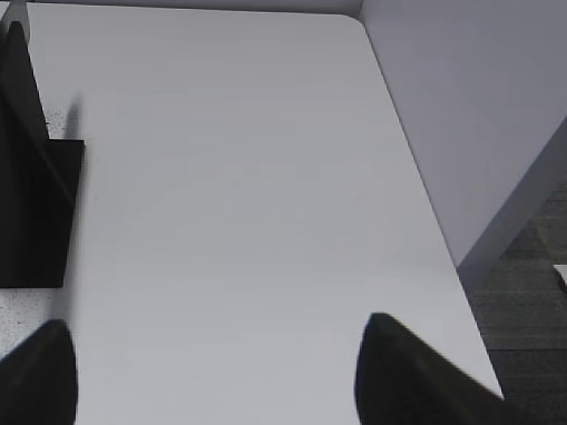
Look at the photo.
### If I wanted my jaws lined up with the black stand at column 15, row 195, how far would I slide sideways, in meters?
left by 0.139

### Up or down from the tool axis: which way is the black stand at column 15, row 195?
down

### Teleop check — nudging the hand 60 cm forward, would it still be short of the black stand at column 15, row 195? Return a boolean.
False

